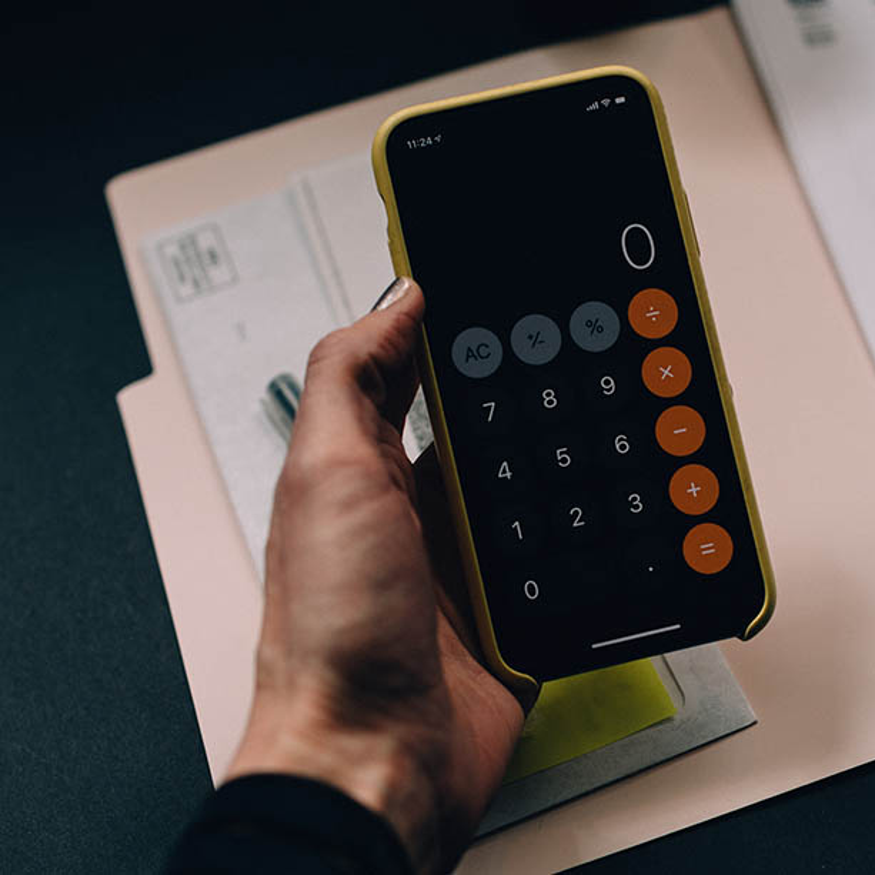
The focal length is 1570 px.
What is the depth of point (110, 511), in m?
0.451
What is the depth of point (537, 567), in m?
0.378
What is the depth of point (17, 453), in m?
0.463
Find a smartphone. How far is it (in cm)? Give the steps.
Location: (574, 376)
Endpoints: (510, 89), (634, 658)
Apparent span = sqrt((634 - 510)^2 + (658 - 89)^2) = 582 px
True span ≈ 14.3 cm
Distance = focal length * true span / apparent span = 1570 * 14.3 / 582 = 38.6 cm
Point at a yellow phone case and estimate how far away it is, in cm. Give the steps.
Location: (437, 398)
Endpoints: (518, 86), (535, 685)
Apparent span = sqrt((535 - 518)^2 + (685 - 86)^2) = 599 px
True span ≈ 14.4 cm
Distance = focal length * true span / apparent span = 1570 * 14.4 / 599 = 37.7 cm
